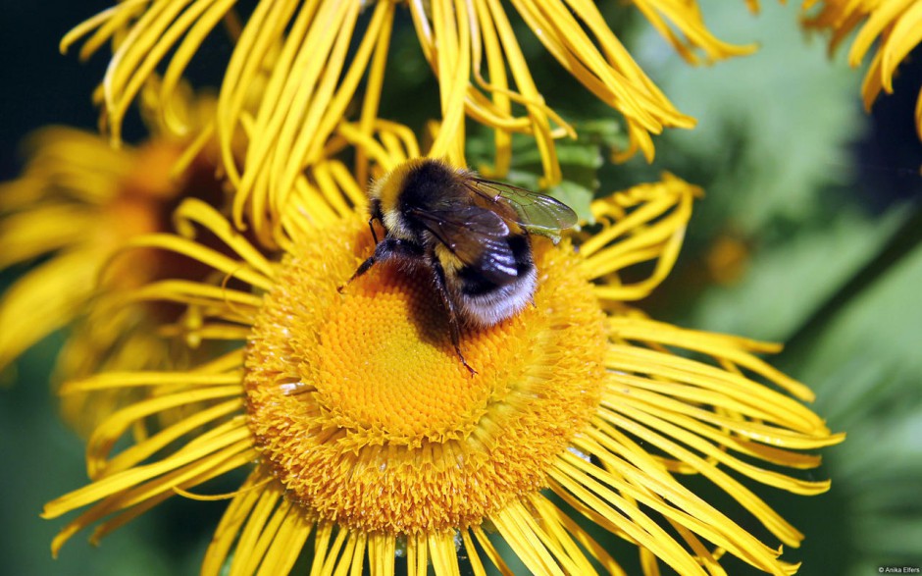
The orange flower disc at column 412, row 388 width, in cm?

Around 4 centimeters across.

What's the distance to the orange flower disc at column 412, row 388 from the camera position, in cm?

15 centimeters from the camera.

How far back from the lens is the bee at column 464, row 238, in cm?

Depth: 14 centimeters.

